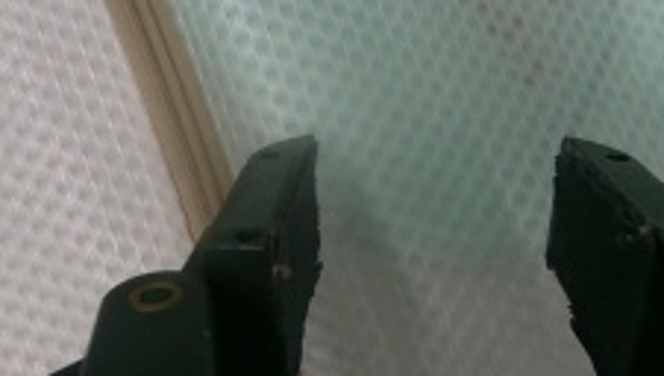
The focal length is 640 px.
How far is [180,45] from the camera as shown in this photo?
139mm

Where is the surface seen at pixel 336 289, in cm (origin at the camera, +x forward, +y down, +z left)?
(13.3, 2.1, -0.1)

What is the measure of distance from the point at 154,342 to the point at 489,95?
9.8 cm

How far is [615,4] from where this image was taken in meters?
0.140

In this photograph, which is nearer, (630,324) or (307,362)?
(630,324)

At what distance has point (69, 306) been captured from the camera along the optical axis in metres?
0.135

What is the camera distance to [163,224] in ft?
0.449

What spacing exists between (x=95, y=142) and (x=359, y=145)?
5.6cm

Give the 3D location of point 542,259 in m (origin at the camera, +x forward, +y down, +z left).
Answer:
(0.136, 0.015, -0.045)

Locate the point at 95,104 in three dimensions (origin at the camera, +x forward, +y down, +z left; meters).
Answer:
(0.139, -0.018, 0.050)

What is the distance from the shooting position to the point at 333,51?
0.456ft

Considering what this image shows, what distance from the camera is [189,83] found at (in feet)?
0.455

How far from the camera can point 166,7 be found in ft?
0.458

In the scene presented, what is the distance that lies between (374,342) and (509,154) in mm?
50

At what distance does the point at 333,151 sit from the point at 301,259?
0.051 m

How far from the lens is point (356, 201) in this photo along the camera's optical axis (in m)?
0.136

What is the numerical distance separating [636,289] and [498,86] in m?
0.074

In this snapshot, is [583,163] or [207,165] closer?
[583,163]

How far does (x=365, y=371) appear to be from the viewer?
0.432ft

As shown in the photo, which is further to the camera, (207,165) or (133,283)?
(207,165)
